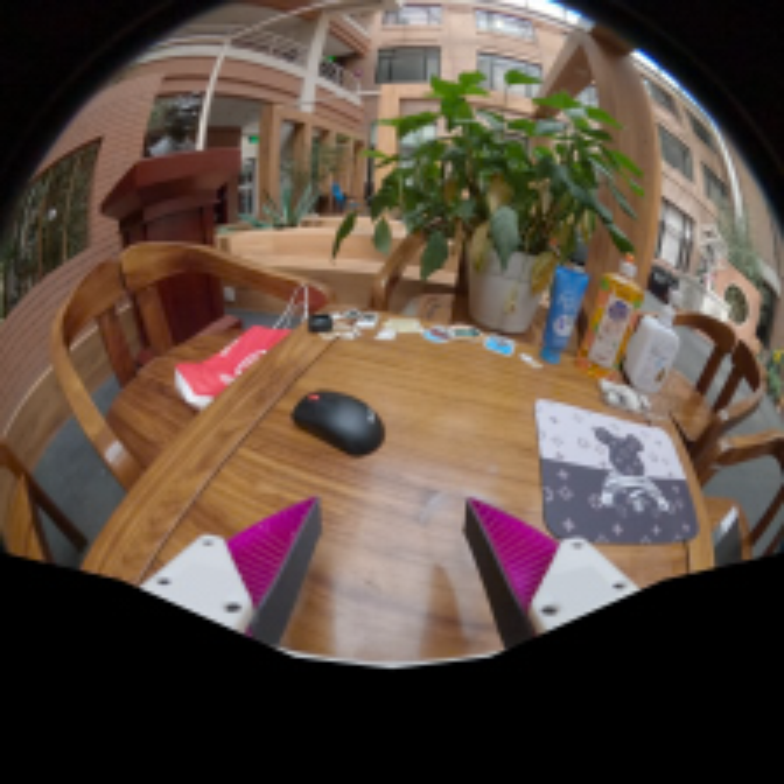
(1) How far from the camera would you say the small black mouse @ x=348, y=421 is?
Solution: 29.1 centimeters
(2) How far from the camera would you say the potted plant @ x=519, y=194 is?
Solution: 73.8 centimeters
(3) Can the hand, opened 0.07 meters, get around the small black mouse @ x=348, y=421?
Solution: yes
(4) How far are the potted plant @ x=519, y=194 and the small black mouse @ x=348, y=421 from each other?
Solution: 89.1 centimeters
